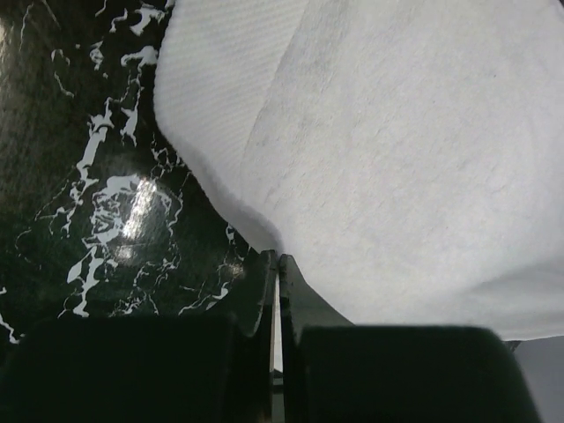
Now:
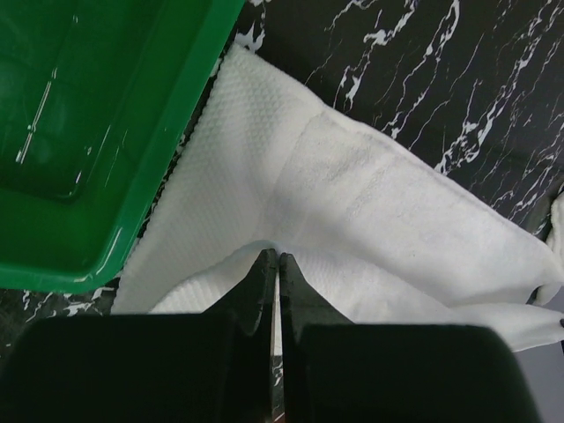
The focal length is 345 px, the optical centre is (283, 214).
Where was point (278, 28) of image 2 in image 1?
out of view
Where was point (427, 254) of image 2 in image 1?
[520, 74]
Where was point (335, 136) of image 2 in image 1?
out of view
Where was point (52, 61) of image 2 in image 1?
out of view
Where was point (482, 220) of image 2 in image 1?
out of view
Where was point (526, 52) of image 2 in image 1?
out of view
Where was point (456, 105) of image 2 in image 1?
out of view
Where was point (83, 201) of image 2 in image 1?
out of view
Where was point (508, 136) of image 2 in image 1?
out of view
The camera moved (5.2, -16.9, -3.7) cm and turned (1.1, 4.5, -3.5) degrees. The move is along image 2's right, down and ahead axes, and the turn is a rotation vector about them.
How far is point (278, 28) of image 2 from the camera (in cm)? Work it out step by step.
In image 1: out of view, so can't triangulate
Depth ≈ 20.5 cm
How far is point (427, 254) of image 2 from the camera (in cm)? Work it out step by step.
In image 1: (520, 74)
Lens distortion: small
With the camera's turn undone = (520, 74) rotated by (-1.1, -4.5, 3.5) degrees = (488, 101)
Shift in y = 101 - 254 = -153 px
Pixels from centre = 101 - 214 = -113 px
Depth = (focal length * move down - pixels from centre * move ahead) / shift = (345 * (-16.9) - (-113) * (-3.7)) / (-153) = (-5830.5 - 418.1) / (-153) = -6248.6 / (-153) = 40.8 cm
